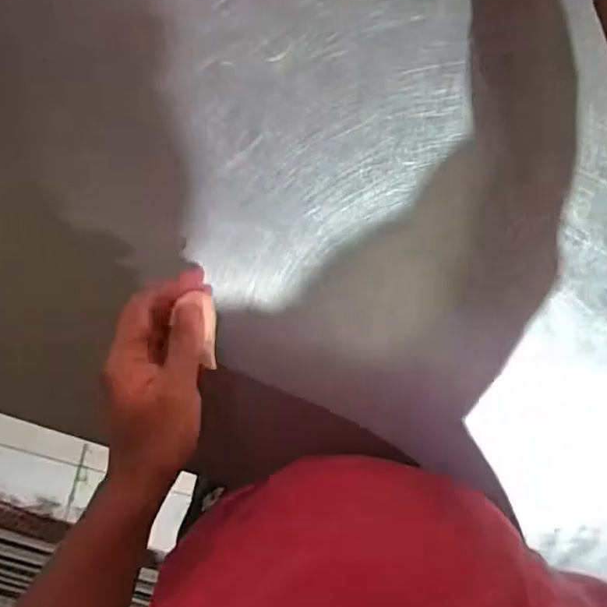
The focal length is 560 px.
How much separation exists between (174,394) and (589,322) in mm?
332

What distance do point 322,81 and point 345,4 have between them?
0.057 metres

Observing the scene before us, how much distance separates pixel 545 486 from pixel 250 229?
326 mm

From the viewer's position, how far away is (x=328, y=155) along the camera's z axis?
1.424 feet

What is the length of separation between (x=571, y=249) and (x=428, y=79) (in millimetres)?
177

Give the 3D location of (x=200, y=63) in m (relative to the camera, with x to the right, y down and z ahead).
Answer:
(-0.074, -0.177, 0.422)

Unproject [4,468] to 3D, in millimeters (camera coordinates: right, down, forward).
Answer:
(-721, 403, 1419)

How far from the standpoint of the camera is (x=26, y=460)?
144.8 cm

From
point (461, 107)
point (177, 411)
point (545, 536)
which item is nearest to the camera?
point (177, 411)

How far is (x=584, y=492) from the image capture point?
17.99 inches

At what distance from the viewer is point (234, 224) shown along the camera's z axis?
438mm

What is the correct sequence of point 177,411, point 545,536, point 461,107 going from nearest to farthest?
point 177,411 < point 461,107 < point 545,536

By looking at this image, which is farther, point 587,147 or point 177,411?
point 587,147

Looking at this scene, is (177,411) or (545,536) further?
(545,536)

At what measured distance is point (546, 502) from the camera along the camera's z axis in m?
0.460

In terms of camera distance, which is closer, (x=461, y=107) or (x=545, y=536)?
(x=461, y=107)

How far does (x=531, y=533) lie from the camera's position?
0.463 meters

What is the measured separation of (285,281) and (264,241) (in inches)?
1.40

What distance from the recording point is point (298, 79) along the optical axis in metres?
0.426

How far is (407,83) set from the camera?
0.425 metres

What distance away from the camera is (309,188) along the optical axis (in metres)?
0.437

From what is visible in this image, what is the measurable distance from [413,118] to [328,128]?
6.6 centimetres

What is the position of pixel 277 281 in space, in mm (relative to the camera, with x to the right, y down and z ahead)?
(-18, -17, 443)
